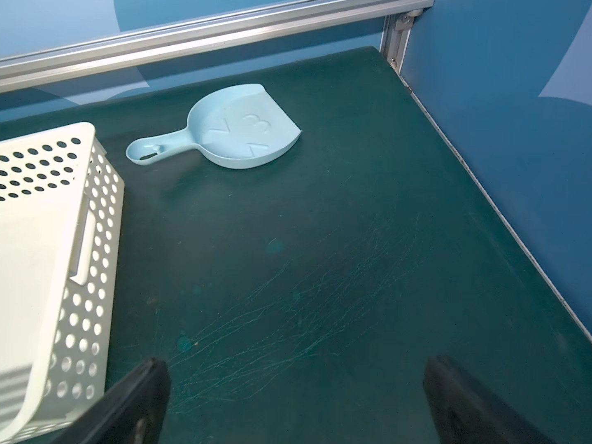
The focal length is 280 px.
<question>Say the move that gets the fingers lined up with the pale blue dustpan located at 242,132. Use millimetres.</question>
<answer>left by 74 mm / up by 22 mm</answer>
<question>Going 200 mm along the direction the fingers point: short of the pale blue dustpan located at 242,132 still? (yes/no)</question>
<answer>yes</answer>
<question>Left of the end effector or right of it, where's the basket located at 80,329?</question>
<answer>left</answer>
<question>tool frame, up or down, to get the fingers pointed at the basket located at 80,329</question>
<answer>down</answer>
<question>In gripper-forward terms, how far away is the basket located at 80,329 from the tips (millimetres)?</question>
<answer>95 mm</answer>
